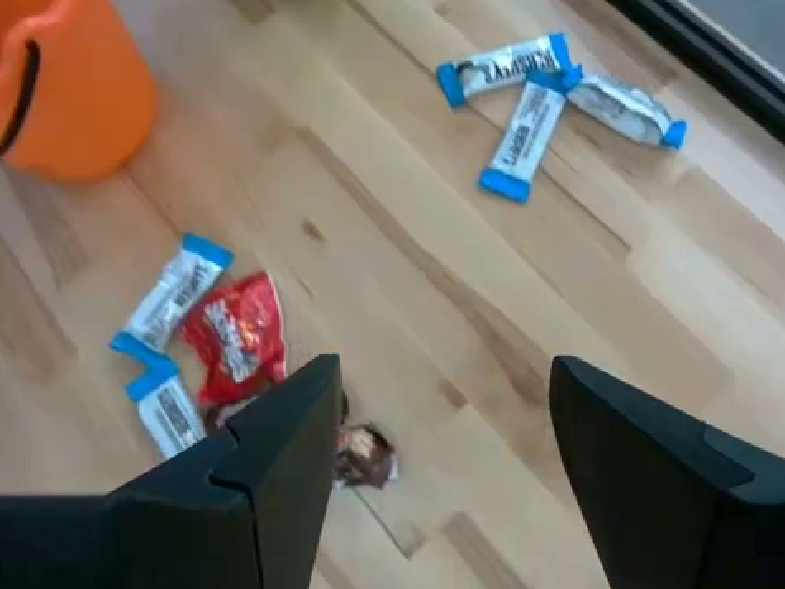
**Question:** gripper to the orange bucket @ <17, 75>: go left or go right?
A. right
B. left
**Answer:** B

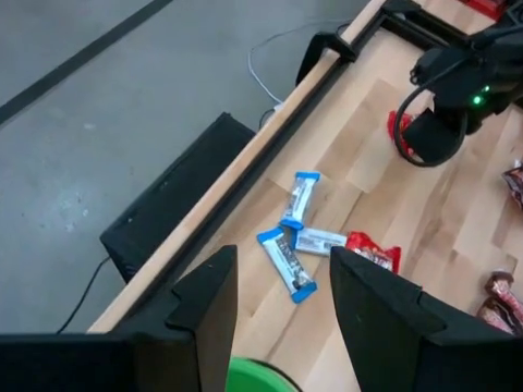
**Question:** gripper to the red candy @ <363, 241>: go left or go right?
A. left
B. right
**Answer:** B

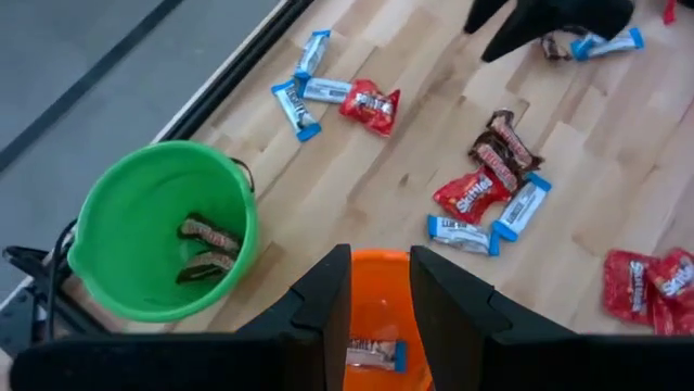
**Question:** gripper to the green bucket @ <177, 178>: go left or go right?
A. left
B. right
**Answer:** A

